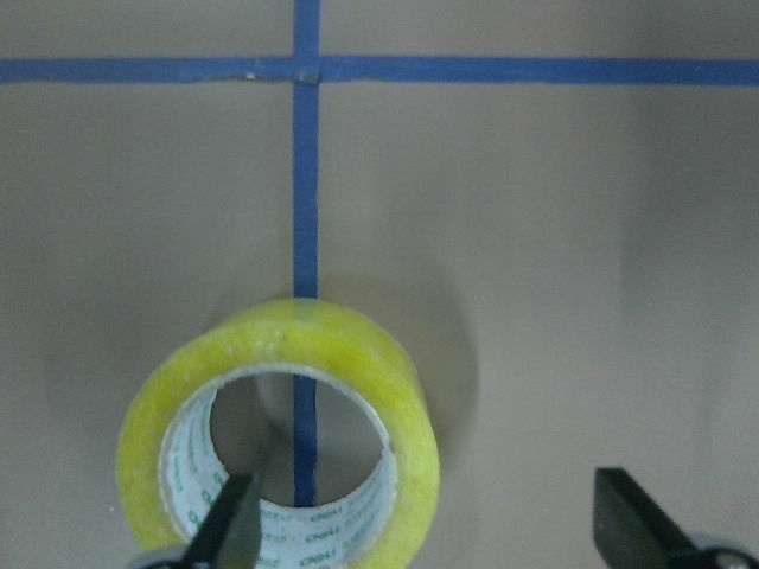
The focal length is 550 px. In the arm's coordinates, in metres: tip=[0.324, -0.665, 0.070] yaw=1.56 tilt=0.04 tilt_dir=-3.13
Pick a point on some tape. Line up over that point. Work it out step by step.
Tape: at (170, 471)
Where the gripper would land: (418, 452)
Error right in the picture ~ -0.086 m
Error up in the picture ~ -0.007 m
Picture right, in the arm's axes = (cos(yaw), sin(yaw)) = (cos(1.56), sin(1.56)) = (0.011, 1.000)
Picture up, in the arm's axes = (-sin(yaw), cos(yaw)) = (-1.000, 0.011)
Move = error right * picture right + error up * picture up = -0.086 * (0.011, 1.000) + (-0.007) * (-1.000, 0.011) = (0.006, -0.086) m
Target = tip + move = (0.324, -0.665) + (0.006, -0.086) = (0.330, -0.751) m
Distance to move = sqrt(0.006**2 + (-0.086)**2) = 0.086 m
Lined up already (within 0.02 m)? 0.086 >= 0.02, so no
